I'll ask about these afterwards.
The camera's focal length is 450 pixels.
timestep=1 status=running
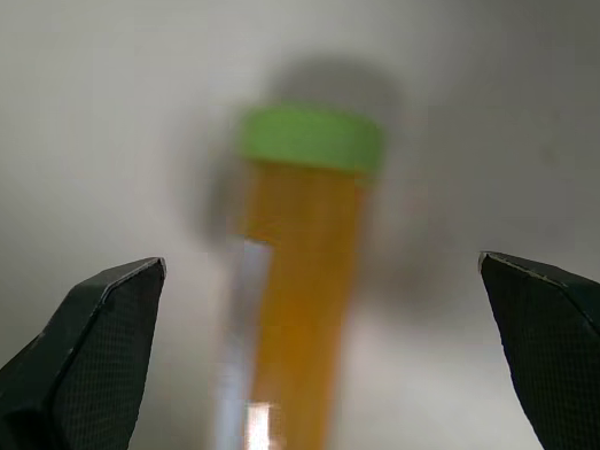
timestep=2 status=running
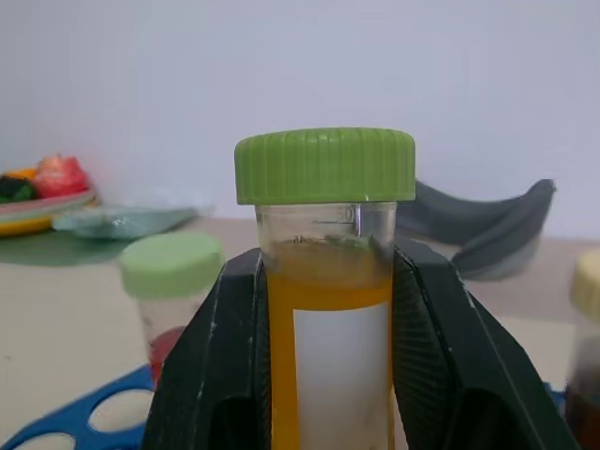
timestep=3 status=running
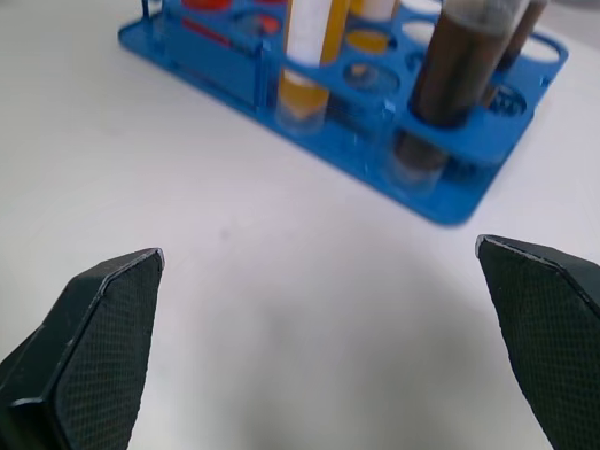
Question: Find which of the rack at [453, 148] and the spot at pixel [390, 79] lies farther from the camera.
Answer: spot at pixel [390, 79]

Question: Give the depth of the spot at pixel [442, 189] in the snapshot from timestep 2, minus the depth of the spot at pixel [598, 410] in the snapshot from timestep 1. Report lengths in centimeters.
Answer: 43.6

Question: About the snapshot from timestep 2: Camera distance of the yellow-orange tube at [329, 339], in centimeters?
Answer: 7.8

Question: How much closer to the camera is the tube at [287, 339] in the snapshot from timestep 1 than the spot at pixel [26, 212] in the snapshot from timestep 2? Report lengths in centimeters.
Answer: 45.2

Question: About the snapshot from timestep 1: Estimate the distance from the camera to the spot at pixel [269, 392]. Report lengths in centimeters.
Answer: 10.9

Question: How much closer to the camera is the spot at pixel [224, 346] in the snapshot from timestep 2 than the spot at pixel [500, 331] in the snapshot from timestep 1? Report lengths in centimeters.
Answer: 2.9

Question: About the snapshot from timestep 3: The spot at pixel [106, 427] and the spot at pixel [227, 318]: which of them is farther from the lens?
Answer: spot at pixel [227, 318]

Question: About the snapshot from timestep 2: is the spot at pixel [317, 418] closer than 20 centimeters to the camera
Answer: Yep.

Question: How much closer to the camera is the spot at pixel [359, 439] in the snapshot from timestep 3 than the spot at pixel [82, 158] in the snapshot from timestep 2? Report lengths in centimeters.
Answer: 52.6

